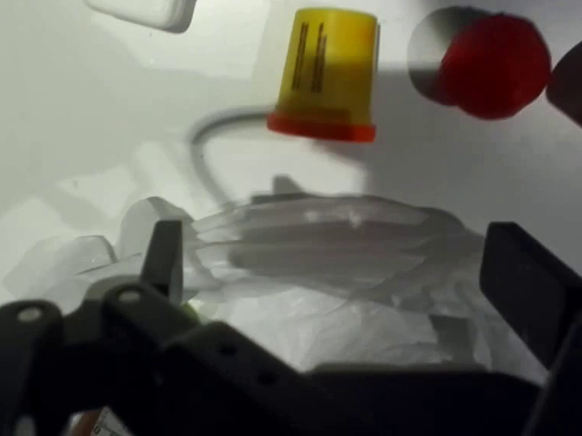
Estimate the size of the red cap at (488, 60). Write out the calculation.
Actual size ≈ 4.2 cm
Opposite edges: (465, 29), (523, 107)
Size in the image = √((523 − 465)² + (107 − 29)²) = 97 px
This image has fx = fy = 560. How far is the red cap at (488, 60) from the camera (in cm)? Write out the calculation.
Distance from the camera = focal length × actual size / size in the image = 560 × 4.2 / 97 = 24.2 cm
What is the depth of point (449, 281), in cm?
25.8
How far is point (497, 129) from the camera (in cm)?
28.2
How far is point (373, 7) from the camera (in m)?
0.274
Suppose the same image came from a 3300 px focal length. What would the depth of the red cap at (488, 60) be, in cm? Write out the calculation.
Distance from the camera = focal length × actual size / size in the image = 3300 × 4.2 / 97 = 142.9 cm
